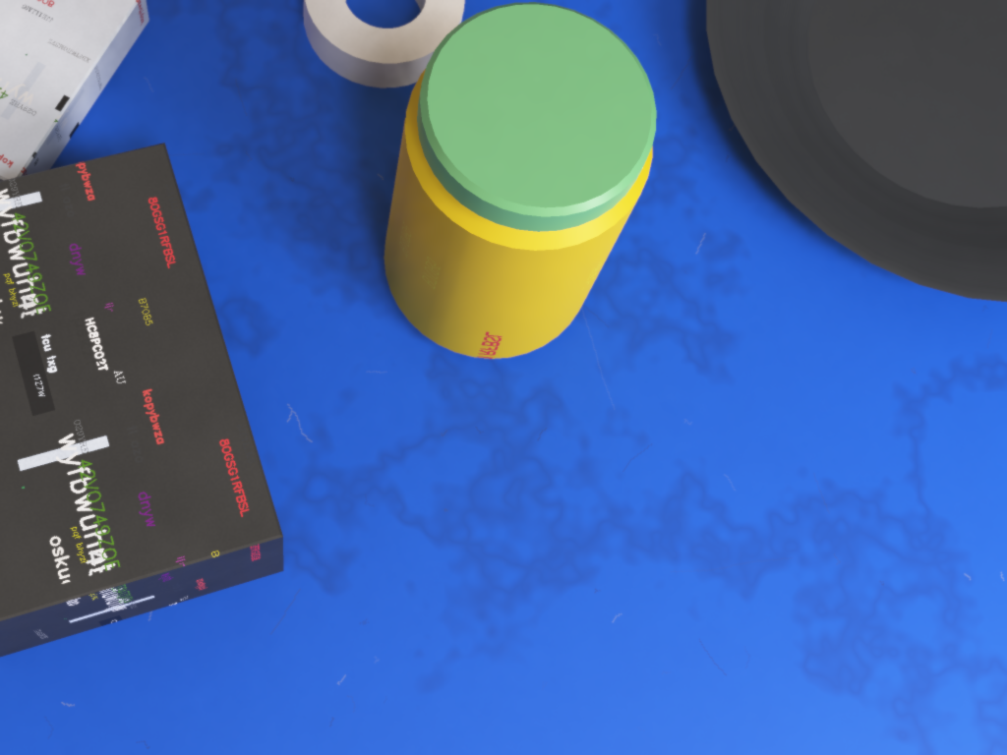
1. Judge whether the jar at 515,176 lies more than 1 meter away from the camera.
No.
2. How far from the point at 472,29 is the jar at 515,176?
0.049 meters.
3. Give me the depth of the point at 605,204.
0.449 meters.
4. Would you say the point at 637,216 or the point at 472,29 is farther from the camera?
The point at 637,216.
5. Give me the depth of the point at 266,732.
0.509 meters.
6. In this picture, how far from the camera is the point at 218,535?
0.468 meters.
